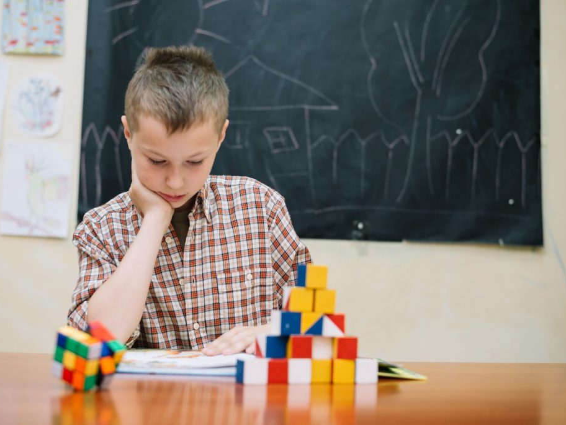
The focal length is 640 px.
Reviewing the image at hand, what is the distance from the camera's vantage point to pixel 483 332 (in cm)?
249

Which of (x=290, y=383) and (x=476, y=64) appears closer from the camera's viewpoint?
(x=290, y=383)

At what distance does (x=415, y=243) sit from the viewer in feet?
8.12

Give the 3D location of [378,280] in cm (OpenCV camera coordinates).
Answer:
(37, 26, 245)

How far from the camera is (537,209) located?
2521 mm

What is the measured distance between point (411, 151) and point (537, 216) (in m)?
0.56

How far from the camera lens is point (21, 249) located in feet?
7.76

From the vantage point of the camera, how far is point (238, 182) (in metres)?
1.62

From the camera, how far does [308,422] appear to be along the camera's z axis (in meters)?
0.65

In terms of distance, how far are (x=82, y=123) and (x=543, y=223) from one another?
1.84m

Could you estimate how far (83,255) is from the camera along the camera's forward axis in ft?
4.47

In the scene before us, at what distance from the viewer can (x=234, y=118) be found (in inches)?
96.7

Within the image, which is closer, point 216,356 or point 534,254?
point 216,356

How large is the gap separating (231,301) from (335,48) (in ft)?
4.49

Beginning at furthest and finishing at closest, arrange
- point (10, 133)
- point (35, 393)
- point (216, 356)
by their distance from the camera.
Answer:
point (10, 133), point (216, 356), point (35, 393)

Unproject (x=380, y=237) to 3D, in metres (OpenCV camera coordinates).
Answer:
(0.37, 0.09, 2.45)

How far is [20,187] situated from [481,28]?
6.23ft

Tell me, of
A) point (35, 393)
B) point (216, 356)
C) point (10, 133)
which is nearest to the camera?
point (35, 393)

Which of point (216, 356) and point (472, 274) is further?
point (472, 274)

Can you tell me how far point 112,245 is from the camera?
1.40 m

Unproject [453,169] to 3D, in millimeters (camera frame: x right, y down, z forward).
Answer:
(666, -166, 2495)

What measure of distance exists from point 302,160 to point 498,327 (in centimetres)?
101

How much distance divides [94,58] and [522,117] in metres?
1.69
